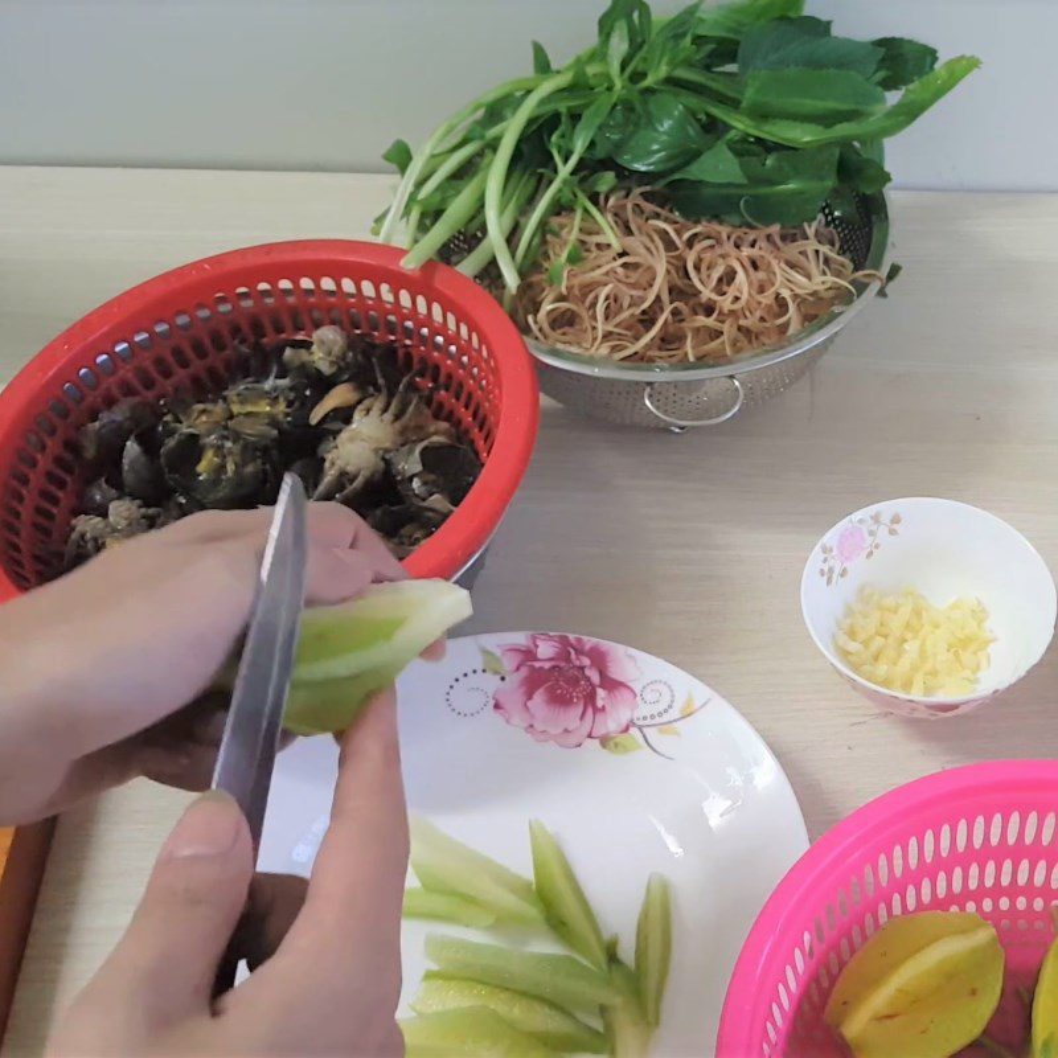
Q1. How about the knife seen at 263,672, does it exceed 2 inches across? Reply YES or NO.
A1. NO

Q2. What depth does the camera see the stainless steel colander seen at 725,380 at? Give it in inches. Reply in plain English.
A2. Approximately 30.5 inches.

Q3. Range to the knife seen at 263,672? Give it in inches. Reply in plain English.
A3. Approximately 23.4 inches.

